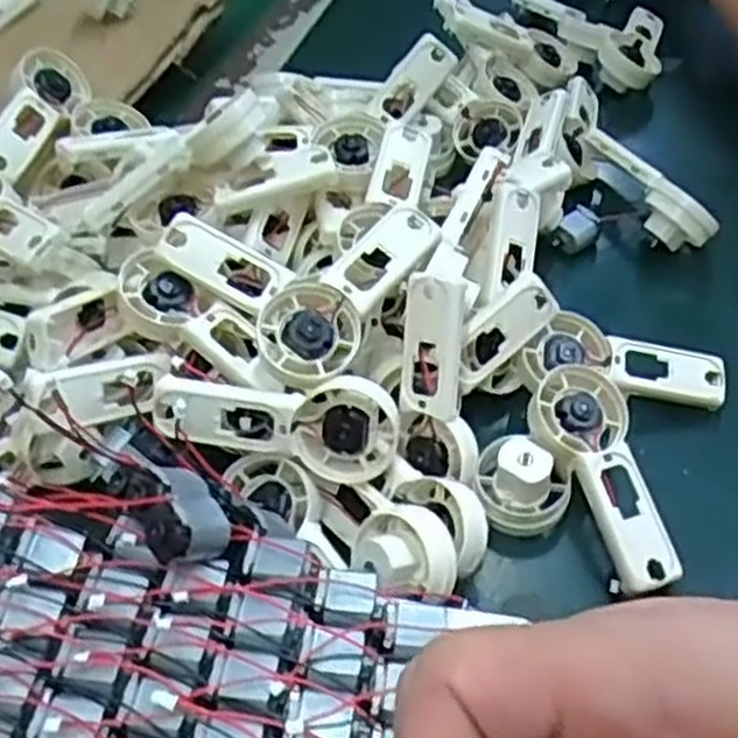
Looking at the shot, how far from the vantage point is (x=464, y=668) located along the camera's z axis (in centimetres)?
17.2

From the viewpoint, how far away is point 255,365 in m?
0.368

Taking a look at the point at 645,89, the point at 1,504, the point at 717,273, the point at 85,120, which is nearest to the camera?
the point at 1,504

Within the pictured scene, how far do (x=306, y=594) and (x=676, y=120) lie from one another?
1.217ft

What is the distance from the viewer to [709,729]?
159 mm

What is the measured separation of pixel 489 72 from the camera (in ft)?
1.704

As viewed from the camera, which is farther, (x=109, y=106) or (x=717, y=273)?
(x=109, y=106)

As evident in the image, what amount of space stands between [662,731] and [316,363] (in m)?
0.218

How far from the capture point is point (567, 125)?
49.3 cm

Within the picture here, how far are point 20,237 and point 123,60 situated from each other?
196 mm

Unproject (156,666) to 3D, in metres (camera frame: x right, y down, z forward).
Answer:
(-0.063, 0.089, 0.283)

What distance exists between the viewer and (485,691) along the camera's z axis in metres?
0.170

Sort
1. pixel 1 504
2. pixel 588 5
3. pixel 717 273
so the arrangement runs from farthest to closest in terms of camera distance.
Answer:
pixel 588 5
pixel 717 273
pixel 1 504

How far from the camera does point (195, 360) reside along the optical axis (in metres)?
0.378

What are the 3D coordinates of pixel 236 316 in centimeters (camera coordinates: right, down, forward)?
(-5.5, -2.2, 38.1)

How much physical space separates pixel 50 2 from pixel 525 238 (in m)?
0.369

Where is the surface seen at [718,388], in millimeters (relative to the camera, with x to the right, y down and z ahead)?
(155, 9, 389)

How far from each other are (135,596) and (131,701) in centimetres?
3.2

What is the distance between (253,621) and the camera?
28.9 cm

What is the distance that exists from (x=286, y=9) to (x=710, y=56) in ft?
1.001

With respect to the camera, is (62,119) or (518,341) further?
(62,119)

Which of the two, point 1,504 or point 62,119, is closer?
point 1,504

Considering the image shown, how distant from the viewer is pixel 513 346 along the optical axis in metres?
0.381
